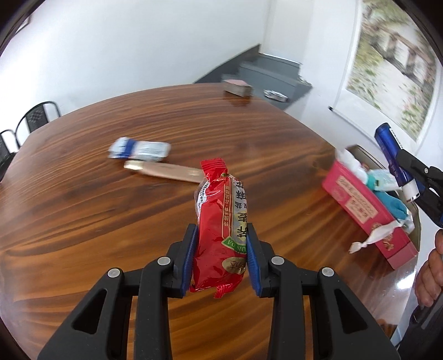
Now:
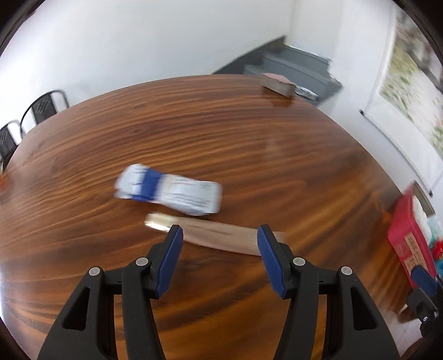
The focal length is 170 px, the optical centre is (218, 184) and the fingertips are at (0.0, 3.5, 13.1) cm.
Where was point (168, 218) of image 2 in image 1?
[139, 161]
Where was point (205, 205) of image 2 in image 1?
[160, 153]
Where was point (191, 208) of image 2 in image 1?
[152, 156]
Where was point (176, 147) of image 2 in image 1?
[151, 132]
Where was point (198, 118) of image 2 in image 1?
[169, 115]
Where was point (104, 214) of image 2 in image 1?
[101, 168]
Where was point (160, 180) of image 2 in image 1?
[135, 143]
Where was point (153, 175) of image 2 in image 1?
[132, 141]
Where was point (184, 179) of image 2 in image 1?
[149, 142]
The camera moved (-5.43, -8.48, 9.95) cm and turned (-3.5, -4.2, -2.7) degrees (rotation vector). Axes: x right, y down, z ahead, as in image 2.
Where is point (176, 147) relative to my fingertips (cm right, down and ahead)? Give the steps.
In image 1: (151, 132)
Lens distortion: too large to triangulate
Estimated depth ~ 23.2 cm
Right of the camera ~ -5.9 cm
Down from the camera ~ -5.3 cm
From the fingertips = (right, down, depth) - fingertips = (-5.9, -5.3, 23.2) - (0.0, 3.5, 13.1) = (-5.9, -8.8, 10.1) cm
If I closed now, would that point be between the fingertips? no
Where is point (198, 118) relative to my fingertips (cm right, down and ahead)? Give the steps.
In image 1: (169, 115)
Lens distortion: too large to triangulate
Estimated depth ~ 28.9 cm
Right of the camera ~ -3.5 cm
Down from the camera ~ -12.0 cm
From the fingertips = (right, down, depth) - fingertips = (-3.5, -12.0, 28.9) - (0.0, 3.5, 13.1) = (-3.5, -15.5, 15.8) cm
If I closed now, would that point be between the fingertips? no
